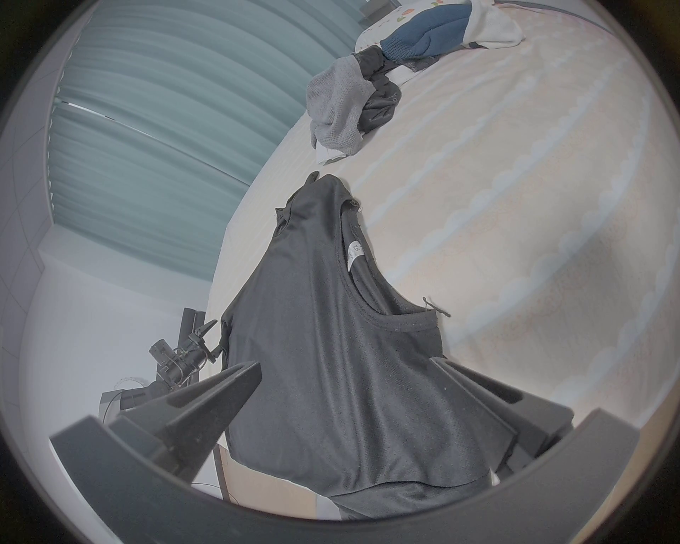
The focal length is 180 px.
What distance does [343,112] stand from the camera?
23.6 centimetres

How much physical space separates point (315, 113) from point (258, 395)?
21.01 inches

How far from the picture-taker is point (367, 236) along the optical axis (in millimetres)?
209

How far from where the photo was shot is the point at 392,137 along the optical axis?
23.0 centimetres

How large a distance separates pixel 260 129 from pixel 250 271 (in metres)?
1.270

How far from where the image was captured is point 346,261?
0.215 m

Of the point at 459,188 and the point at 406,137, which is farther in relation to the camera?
the point at 406,137

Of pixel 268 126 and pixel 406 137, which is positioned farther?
pixel 268 126

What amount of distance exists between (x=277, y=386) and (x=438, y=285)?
25.7 centimetres

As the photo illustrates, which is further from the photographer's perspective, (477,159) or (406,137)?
(406,137)

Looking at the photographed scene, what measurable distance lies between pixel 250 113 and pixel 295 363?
1566 mm

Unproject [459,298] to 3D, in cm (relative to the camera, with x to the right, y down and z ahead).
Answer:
(9.2, 2.0, 12.4)

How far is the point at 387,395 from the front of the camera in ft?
0.435

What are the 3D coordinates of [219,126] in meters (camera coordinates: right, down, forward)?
(-0.880, -1.066, 0.967)

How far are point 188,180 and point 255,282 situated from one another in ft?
5.184

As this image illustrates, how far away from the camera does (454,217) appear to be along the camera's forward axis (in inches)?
5.59

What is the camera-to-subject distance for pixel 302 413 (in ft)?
0.618

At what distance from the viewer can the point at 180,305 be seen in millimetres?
1855

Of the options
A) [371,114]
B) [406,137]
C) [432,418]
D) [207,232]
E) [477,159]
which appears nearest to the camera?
[432,418]

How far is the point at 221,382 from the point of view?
6.2cm

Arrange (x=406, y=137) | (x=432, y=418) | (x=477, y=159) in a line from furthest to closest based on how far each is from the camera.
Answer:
(x=406, y=137)
(x=477, y=159)
(x=432, y=418)

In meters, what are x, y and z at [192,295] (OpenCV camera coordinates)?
(-1.956, 0.314, 2.028)

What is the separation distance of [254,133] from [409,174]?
4.846 feet
